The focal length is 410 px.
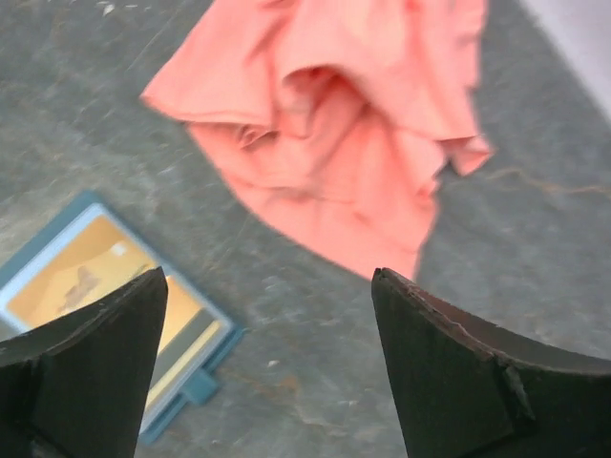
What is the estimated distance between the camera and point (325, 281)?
13.26 inches

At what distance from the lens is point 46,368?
0.218 feet

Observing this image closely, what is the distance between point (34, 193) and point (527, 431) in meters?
0.322

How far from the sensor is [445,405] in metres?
0.089

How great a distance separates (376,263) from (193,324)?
15.6 centimetres

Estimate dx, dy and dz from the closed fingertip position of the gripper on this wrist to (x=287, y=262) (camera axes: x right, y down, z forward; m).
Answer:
(-0.001, 0.010, 0.181)

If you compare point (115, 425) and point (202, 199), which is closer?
point (115, 425)

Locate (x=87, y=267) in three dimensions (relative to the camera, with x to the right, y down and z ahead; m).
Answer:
(-0.150, 0.027, 0.272)

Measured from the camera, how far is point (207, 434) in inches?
11.51

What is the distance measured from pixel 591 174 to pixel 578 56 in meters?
0.127

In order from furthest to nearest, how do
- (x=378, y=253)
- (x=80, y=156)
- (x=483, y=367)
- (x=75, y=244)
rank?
(x=378, y=253), (x=80, y=156), (x=75, y=244), (x=483, y=367)

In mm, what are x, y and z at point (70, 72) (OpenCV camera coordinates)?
(-182, -121, 303)

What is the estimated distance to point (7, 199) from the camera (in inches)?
10.89

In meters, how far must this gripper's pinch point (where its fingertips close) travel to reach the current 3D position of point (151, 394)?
0.176

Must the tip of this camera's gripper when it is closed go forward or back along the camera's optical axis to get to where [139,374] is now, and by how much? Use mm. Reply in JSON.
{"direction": "back", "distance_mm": 35}

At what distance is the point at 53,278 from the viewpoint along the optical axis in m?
0.265

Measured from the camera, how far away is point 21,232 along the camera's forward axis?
0.906ft

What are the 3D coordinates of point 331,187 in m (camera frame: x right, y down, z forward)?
(0.021, -0.034, 0.344)

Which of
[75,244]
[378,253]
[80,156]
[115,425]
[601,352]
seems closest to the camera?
[115,425]

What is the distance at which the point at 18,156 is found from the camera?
11.14 inches

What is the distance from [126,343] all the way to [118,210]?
220 millimetres

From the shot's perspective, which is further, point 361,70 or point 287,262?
point 287,262

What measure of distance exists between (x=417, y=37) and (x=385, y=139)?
82 millimetres

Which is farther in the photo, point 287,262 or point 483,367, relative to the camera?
point 287,262

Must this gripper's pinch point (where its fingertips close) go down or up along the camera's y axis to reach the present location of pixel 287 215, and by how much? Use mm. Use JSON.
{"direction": "up", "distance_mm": 28}

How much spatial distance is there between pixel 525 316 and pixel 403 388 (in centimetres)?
32.3

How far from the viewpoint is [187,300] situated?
28.8cm
